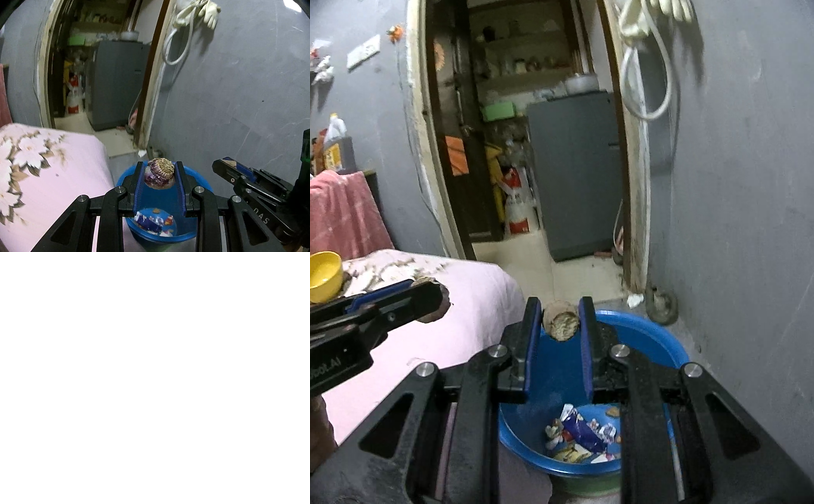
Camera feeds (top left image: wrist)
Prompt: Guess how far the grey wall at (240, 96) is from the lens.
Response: about 47.9 centimeters

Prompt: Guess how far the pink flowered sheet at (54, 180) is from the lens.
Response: about 16.9 centimeters

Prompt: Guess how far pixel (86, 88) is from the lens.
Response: about 127.6 centimeters

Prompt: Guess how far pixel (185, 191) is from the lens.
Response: about 7.5 centimeters

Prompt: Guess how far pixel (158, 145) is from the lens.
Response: about 106.6 centimeters

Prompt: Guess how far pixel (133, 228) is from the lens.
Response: about 18.8 centimeters

